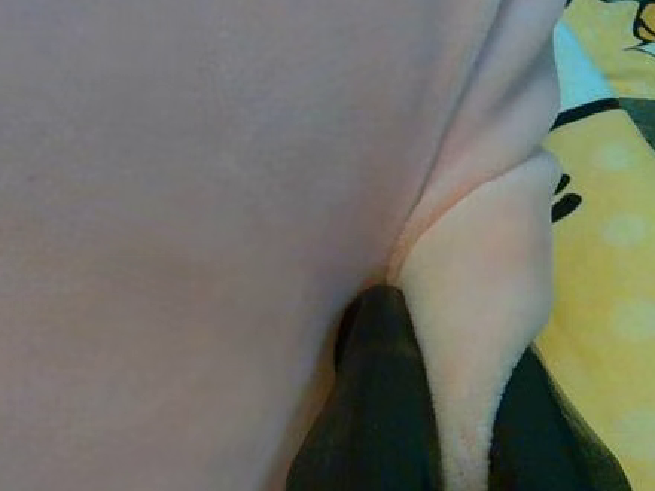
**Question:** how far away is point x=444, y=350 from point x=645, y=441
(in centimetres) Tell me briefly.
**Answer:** From point x=645, y=441 to point x=444, y=350 it is 7.4 centimetres.

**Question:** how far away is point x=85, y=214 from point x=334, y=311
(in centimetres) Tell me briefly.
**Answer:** From point x=334, y=311 to point x=85, y=214 it is 3.6 centimetres.

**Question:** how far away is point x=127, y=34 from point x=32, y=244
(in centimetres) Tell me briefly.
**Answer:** From point x=32, y=244 to point x=127, y=34 it is 2.5 centimetres.

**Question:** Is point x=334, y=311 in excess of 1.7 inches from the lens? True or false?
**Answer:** true

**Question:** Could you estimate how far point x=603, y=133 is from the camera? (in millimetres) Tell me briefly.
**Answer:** From the lens, point x=603, y=133 is about 172 millimetres away.

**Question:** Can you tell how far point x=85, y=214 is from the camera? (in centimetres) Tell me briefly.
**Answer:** The camera sees point x=85, y=214 at a depth of 7.0 centimetres.

